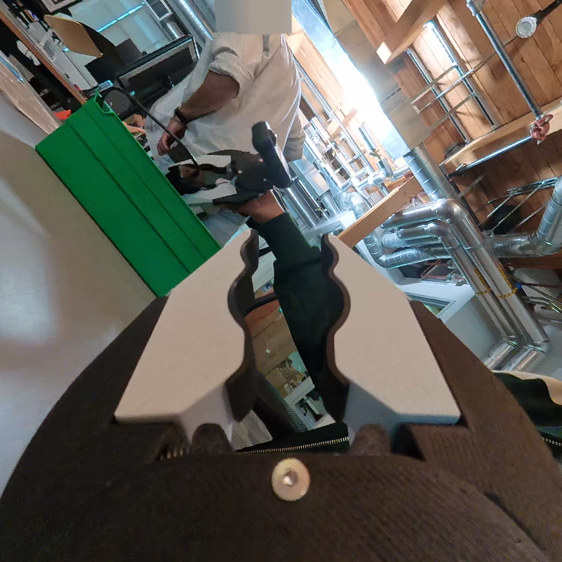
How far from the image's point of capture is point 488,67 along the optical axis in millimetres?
2454

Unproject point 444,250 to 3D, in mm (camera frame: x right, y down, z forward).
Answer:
(1800, -345, 3329)

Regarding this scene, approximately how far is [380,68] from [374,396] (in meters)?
3.217

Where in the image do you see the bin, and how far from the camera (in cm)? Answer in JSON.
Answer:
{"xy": [123, 193], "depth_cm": 39.8}

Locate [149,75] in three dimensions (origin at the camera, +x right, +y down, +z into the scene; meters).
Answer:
(-0.489, -0.783, 1.180)

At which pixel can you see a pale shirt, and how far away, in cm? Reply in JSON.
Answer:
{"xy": [245, 99], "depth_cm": 105.6}

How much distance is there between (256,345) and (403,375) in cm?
464.1

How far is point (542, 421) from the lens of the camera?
0.968ft

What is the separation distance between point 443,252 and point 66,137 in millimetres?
3610

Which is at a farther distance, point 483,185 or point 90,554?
point 483,185

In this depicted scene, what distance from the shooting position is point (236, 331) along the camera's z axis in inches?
3.28

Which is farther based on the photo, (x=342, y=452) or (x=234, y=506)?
(x=342, y=452)

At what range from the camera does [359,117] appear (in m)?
4.100

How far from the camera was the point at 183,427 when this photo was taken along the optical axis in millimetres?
66

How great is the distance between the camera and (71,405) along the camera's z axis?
0.225ft

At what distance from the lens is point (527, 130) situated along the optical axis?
2.177 meters

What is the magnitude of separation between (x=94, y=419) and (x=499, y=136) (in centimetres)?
318.1

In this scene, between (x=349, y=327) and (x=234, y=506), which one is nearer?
(x=234, y=506)

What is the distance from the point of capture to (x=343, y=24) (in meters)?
2.474
